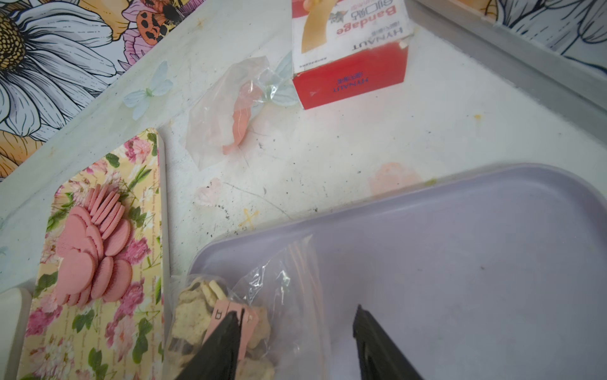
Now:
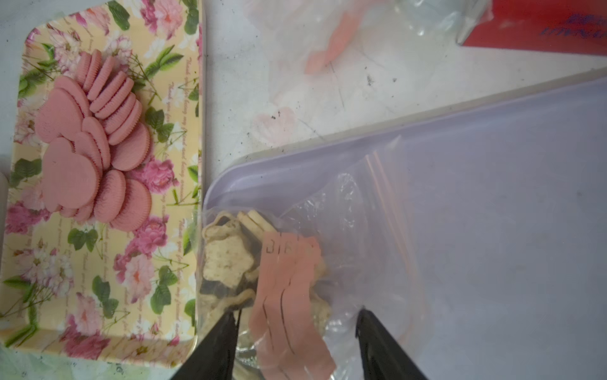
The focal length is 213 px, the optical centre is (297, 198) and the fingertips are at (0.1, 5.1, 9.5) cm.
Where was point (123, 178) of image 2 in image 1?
[112, 260]
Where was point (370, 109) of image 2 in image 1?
[264, 161]
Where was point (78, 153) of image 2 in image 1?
[81, 253]
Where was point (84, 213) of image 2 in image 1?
[84, 296]
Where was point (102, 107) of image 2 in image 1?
[98, 216]
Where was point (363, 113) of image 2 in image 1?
[260, 165]
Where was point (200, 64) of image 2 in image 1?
[159, 170]
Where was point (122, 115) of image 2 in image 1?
[111, 217]
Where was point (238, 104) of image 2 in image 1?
[186, 186]
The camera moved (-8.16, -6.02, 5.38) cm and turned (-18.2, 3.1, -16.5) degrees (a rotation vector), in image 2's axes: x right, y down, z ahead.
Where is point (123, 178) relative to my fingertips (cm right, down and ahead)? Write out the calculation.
Match in image 1: (112, 260)
Lens distortion: small, but non-square pixels can throw off triangulation
Depth ≈ 18.3 cm
Right of the camera = (x − centre x) × depth / focal length = (123 − 297) × 18.3 / 213 = -14.9 cm
Down from the camera = (y − centre y) × depth / focal length = (178 − 198) × 18.3 / 213 = -1.7 cm
Offset = (right, down, depth) − fingertips = (-14.9, -1.7, 18.3) − (0.1, 5.1, 9.5) = (-15.0, -6.8, 8.8) cm
Is that point where the fingertips would close? no
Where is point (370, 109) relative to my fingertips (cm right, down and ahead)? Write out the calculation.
Match in image 1: (264, 161)
Lens distortion: small
With the camera's turn undone = (264, 161) rotated by (18.2, -3.1, 16.5) degrees = (271, 73)
Disparity in x = 271 − 370 = -99 px
Pixels from centre = 271 − 297 = -26 px
Depth = (focal length × move right − pixels from centre × move ahead) / disparity = (213 × (-8.16) − (-26) × 5.38) / (-99) = (-1738.08 − (-139.88)) / (-99) = -1598.2 / (-99) = 16.1 cm
Right of the camera ≈ 5.5 cm
Down from the camera ≈ -6.3 cm
Offset = (right, down, depth) − fingertips = (5.5, -6.3, 16.1) − (0.1, 5.1, 9.5) = (5.4, -11.4, 6.6) cm
Is that point where the fingertips would close? no
